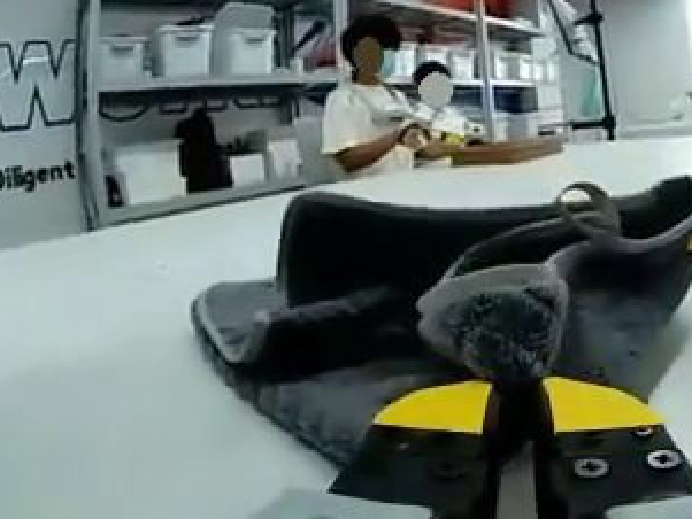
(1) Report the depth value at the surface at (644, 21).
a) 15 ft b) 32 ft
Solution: a) 15 ft
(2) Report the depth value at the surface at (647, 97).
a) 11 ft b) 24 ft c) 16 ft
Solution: c) 16 ft
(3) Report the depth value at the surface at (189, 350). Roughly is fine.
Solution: 1 ft
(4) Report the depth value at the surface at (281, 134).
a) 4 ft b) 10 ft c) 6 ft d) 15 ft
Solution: b) 10 ft
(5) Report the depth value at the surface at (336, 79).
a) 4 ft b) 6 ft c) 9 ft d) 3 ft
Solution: c) 9 ft
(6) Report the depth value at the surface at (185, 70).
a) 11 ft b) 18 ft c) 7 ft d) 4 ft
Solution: c) 7 ft
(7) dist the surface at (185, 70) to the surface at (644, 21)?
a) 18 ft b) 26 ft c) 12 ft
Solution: a) 18 ft
